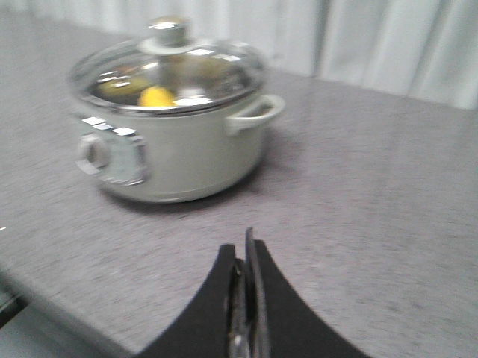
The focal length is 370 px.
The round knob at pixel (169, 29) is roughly 4.0 cm across.
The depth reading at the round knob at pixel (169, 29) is 42.1 cm.
